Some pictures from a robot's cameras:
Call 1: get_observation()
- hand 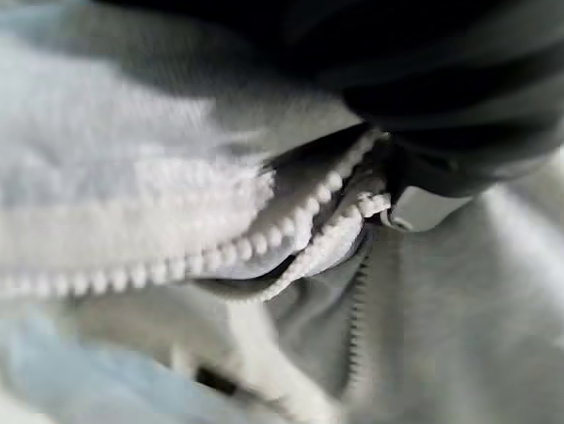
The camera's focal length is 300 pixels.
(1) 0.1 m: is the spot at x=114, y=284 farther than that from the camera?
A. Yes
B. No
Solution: B.
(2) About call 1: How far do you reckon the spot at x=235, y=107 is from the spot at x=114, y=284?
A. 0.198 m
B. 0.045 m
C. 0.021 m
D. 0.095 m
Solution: B.
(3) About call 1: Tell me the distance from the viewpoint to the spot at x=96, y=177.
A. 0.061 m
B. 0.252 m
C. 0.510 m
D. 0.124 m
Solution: A.
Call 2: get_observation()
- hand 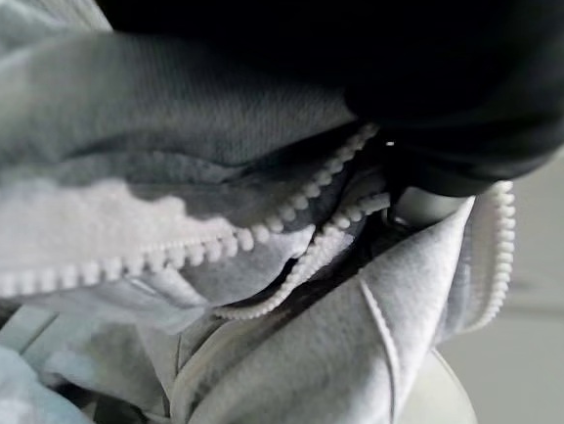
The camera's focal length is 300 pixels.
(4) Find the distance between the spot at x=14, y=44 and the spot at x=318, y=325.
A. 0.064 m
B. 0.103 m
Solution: B.
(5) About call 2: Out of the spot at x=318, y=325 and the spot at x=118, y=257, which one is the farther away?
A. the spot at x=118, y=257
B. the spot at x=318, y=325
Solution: B.
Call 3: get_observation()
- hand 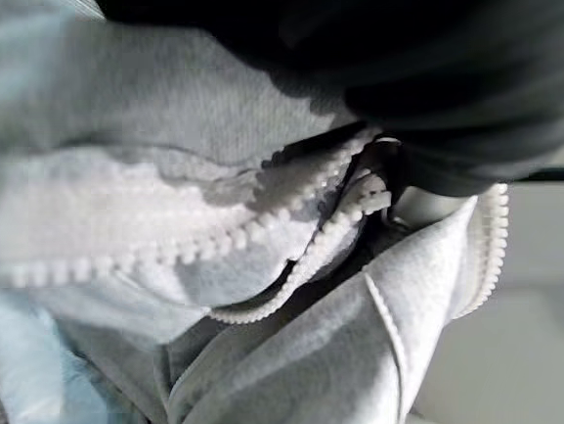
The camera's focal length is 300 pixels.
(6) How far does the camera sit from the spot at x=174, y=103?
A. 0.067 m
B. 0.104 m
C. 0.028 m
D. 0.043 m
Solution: A.
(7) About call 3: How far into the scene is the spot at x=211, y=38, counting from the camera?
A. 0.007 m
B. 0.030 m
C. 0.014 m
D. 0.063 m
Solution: D.
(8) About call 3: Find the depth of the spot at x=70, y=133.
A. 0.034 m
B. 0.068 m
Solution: B.
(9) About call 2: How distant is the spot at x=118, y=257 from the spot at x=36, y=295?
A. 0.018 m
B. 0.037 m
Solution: A.
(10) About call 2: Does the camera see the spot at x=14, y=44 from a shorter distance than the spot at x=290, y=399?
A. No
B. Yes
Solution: B.
